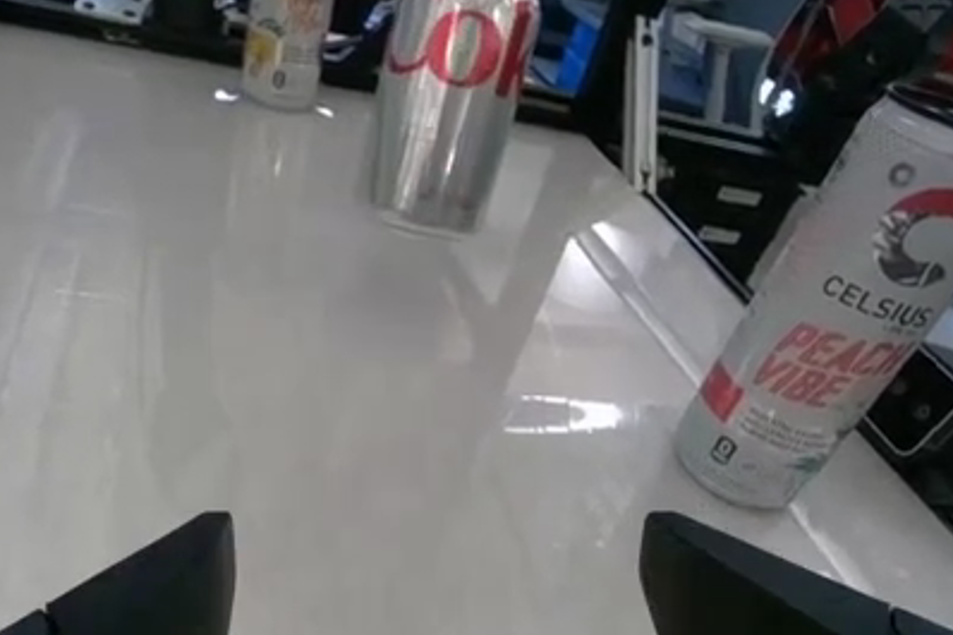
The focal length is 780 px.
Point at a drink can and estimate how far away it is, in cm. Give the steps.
Position in the image: (283, 92)
Opposite edges: (248, 32), (323, 43)
Size in pixels = sqrt((323 - 248)^2 + (43 - 32)^2) = 76 px
True size ≈ 5.3 cm
Depth = focal length * true size / size in pixels = 780 * 5.3 / 76 = 54.4 cm
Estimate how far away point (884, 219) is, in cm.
24.5
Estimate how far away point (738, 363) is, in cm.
30.3
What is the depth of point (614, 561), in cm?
28.4
